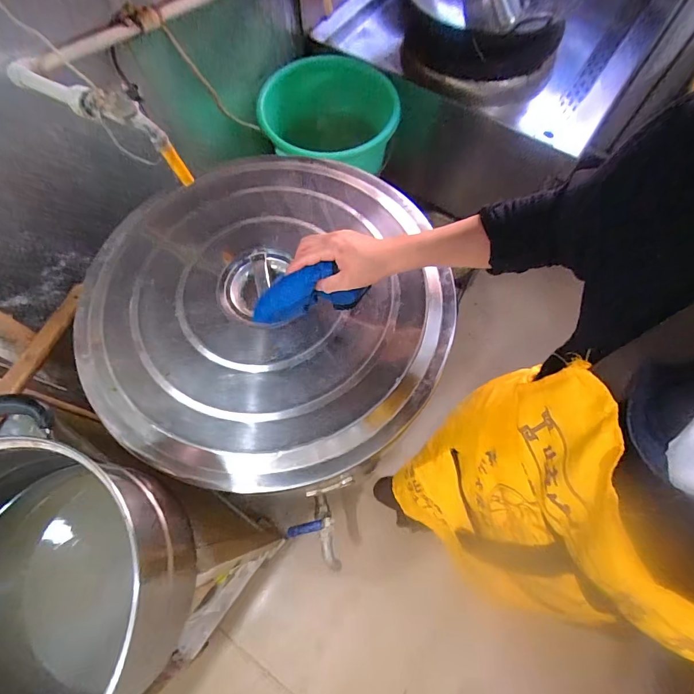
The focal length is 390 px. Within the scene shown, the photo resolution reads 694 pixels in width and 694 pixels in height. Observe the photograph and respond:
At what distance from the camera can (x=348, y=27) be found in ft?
4.572

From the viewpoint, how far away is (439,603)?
127.3 cm

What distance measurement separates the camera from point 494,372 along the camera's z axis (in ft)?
5.388

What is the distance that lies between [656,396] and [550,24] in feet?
4.109

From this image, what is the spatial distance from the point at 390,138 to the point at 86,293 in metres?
0.828

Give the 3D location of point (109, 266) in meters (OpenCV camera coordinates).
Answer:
(-0.417, -0.141, 0.687)

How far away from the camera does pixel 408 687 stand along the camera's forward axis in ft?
3.941

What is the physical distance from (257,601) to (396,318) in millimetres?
1099

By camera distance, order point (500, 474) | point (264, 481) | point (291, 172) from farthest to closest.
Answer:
point (291, 172)
point (264, 481)
point (500, 474)

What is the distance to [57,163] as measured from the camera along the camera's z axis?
750 mm

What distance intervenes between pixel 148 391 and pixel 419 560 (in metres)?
1.136

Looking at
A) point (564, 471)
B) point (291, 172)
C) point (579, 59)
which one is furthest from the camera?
point (579, 59)

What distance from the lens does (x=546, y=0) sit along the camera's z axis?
1056 mm

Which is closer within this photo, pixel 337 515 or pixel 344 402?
pixel 344 402

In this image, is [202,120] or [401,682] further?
[401,682]

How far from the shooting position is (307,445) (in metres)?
0.558

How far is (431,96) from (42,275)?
1.068 metres

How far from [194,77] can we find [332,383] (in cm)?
72.2

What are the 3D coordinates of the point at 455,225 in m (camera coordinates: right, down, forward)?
(0.136, -0.152, 0.490)

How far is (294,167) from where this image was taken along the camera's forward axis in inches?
29.80

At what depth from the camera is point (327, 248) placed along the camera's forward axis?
1.561 ft

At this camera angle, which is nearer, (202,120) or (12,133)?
(12,133)

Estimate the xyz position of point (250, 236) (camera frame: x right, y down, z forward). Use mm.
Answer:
(-167, -190, 676)
